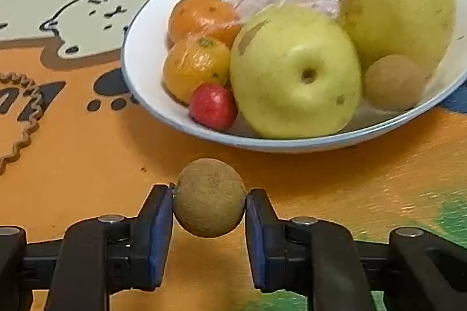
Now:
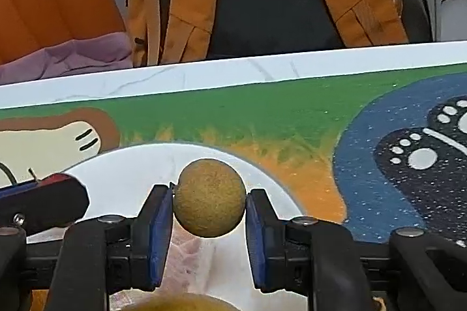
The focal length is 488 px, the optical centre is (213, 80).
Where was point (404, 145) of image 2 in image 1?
out of view
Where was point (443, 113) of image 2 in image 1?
out of view
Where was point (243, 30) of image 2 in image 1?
out of view
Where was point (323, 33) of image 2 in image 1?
out of view
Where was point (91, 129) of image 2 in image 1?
out of view
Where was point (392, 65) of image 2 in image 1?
out of view
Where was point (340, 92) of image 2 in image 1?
out of view
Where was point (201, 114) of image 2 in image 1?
out of view
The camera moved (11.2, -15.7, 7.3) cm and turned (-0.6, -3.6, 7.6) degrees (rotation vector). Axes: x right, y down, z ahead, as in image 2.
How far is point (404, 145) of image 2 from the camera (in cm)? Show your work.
Match in image 1: out of view, so can't triangulate
Depth by eye ≈ 25.1 cm
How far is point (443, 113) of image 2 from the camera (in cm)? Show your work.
Match in image 1: out of view, so can't triangulate
Depth by eye ≈ 25.5 cm
